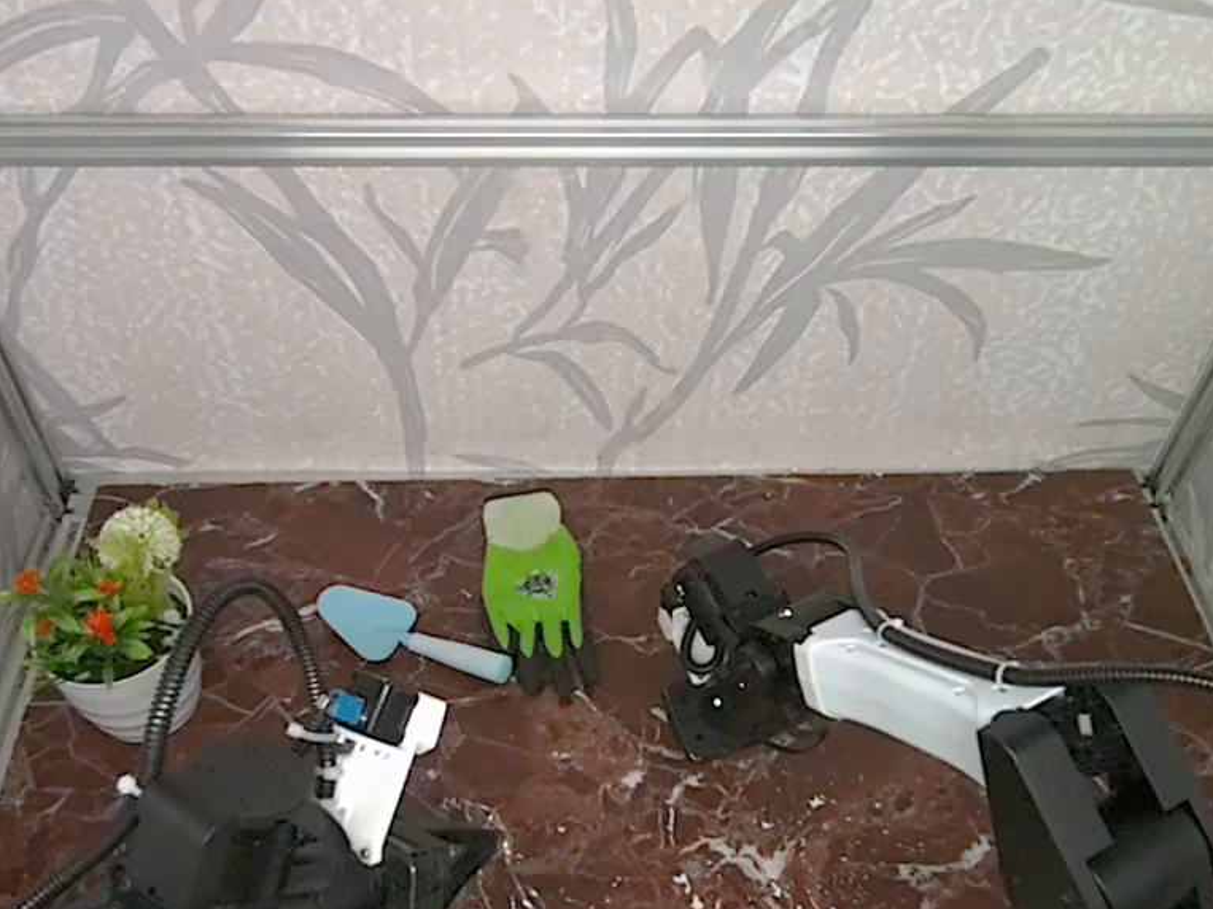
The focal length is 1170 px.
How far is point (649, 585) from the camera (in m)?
1.144
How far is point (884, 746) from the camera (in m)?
1.036
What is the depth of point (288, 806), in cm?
50.9
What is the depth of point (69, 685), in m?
0.937
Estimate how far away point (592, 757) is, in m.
1.021
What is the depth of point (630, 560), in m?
1.167
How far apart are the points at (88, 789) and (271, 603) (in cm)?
53.6
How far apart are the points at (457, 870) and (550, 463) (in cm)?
65.9
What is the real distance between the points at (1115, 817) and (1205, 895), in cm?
6.7
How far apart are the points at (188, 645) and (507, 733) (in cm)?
55.9
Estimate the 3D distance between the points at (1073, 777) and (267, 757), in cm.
38.4
